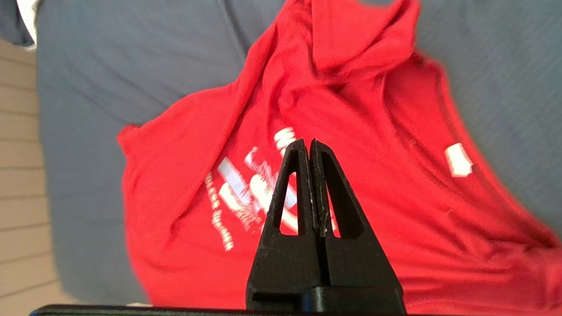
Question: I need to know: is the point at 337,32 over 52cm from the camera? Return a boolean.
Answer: False

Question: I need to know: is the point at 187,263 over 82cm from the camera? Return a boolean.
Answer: False

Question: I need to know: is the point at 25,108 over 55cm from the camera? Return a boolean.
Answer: True

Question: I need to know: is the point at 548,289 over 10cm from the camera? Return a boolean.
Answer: True

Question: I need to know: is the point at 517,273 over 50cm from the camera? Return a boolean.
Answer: False

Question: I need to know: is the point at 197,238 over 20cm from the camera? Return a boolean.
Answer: True

